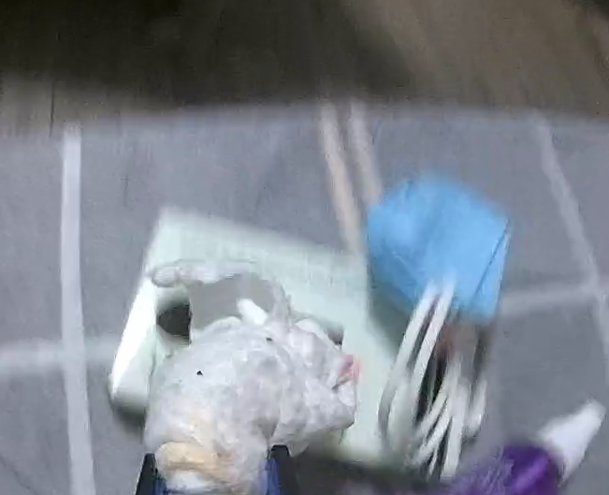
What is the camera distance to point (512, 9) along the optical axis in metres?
0.834

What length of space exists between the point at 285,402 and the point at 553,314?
18.7cm

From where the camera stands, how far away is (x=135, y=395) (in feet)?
0.567

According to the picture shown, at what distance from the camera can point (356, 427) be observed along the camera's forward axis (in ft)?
0.618

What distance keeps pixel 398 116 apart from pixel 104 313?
174mm

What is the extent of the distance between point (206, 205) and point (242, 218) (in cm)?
1.6

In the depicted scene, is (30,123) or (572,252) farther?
(30,123)

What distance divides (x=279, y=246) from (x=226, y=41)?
1.552 feet

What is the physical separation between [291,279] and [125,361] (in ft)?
0.217

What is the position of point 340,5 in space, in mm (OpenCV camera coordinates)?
(54, -317, 706)

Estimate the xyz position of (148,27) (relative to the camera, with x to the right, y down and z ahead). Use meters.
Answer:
(-0.166, -0.252, 0.600)

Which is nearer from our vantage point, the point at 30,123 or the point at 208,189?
the point at 208,189

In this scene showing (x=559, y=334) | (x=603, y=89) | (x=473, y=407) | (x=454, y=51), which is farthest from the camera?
(x=603, y=89)

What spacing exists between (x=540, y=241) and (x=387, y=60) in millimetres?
454

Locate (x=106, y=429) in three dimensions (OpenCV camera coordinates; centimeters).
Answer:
(-6.8, 6.2, 18.3)

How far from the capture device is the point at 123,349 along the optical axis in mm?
179

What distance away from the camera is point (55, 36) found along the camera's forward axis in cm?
56.5

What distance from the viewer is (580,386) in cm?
24.4

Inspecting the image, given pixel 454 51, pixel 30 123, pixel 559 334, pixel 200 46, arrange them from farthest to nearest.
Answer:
1. pixel 454 51
2. pixel 200 46
3. pixel 30 123
4. pixel 559 334

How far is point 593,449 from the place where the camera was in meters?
0.230

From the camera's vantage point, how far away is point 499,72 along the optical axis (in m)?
0.728

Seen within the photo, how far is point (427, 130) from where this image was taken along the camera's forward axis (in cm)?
28.8
